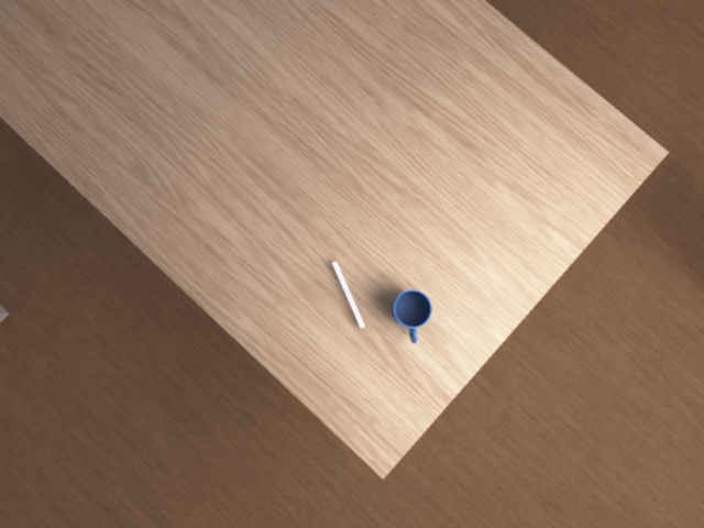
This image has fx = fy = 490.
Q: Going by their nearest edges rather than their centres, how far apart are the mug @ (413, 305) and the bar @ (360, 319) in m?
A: 0.059
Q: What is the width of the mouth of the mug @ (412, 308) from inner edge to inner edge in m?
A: 0.066
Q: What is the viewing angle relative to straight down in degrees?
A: 6
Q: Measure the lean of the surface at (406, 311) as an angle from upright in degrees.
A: 90
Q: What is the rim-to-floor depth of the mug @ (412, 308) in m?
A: 0.076
